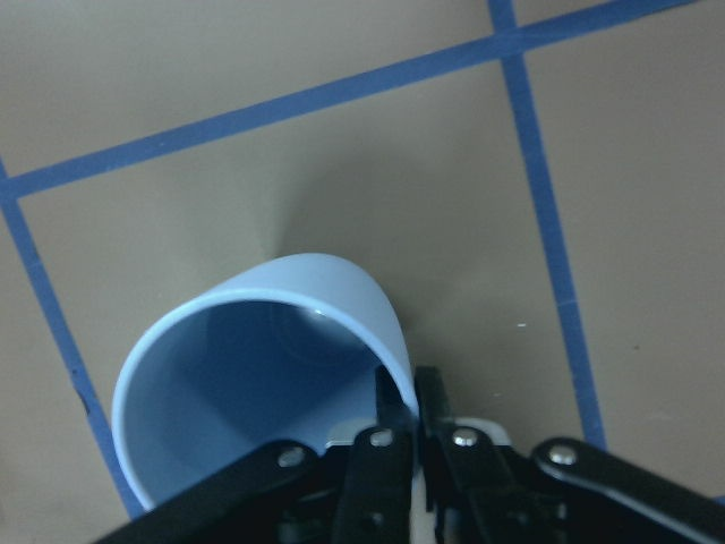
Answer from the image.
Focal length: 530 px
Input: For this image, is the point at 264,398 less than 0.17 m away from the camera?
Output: nope
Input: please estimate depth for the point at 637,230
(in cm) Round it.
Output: approximately 23 cm
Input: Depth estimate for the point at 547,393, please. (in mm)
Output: approximately 254 mm
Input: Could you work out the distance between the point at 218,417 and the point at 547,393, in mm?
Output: approximately 155 mm
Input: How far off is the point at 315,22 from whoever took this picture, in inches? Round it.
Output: approximately 9 in
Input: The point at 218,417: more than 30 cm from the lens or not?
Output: nope
